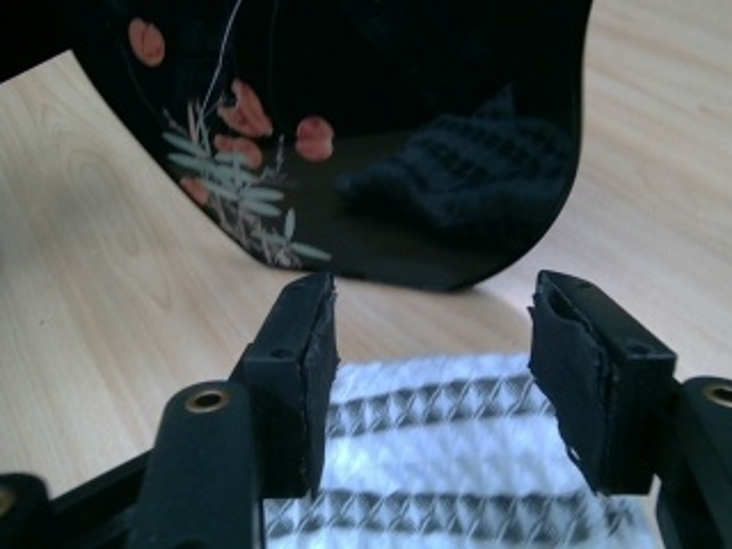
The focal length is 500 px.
What distance separates the spot at pixel (383, 145) from the spot at pixel (17, 454) in mm?
209 millimeters or so.
Tell me the distance from the camera to the spot at pixel (99, 289). [mm]
It's 275 millimeters away.
Compute the norm of the vector from the spot at pixel (595, 399) to the spot at pixel (99, 289). [mm]
268 millimeters or so.
The spot at pixel (543, 42) from the spot at pixel (14, 282), distance in mm?
Somewhere around 300 millimeters.
Is the spot at pixel (383, 145) further away from the camera than the spot at pixel (17, 454)? Answer yes or no.
no
Give the depth of the spot at pixel (543, 42) relative to the camera. [mm]
130 millimeters from the camera.
